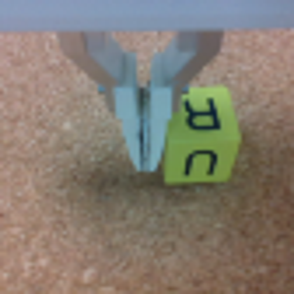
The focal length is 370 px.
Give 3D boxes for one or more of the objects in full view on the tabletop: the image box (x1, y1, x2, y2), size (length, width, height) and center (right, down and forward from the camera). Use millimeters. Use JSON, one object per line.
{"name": "yellow-green letter cube", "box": [164, 88, 242, 186], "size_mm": [36, 30, 43], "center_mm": [26, -4, 184]}

